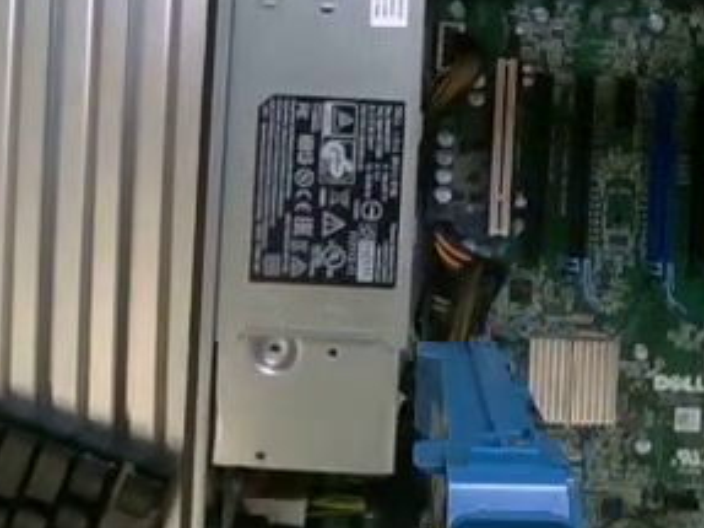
Point (67, 148) is how far from the camera?
[a] 394.6 cm [b] 198.1 cm [c] 99.4 cm [d] 49.9 cm
Answer: d
Please verify whether the lens is less than 20 cm from point (74, 148).
[a] Yes [b] No
Answer: b
Which is the closer of the two, point (339, 126) or point (609, 465)?
[a] point (339, 126) [b] point (609, 465)
Answer: a
Point (685, 303) is how far from the camera?
[a] 86.2 cm [b] 47.4 cm [c] 156.8 cm [d] 285.2 cm
Answer: b
Point (550, 209) is less than 20 cm from camera, true?
[a] Yes [b] No
Answer: b
Give the depth of point (494, 57) relative to the camera.
[a] 46.9 cm [b] 24.7 cm
Answer: a
